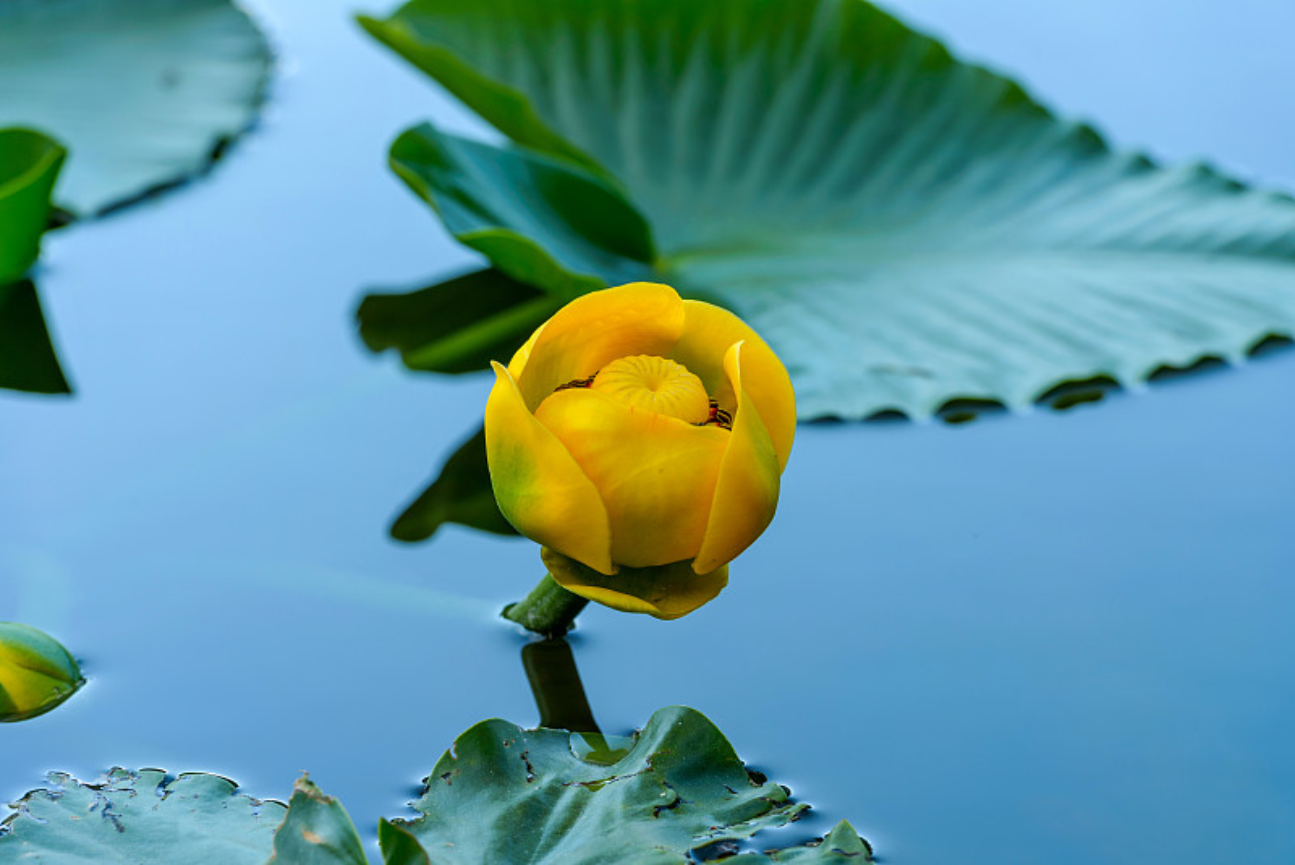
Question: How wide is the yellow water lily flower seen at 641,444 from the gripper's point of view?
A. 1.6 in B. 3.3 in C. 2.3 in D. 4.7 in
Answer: C. 2.3 in

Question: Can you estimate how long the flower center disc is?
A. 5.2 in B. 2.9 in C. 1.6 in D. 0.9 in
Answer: D. 0.9 in

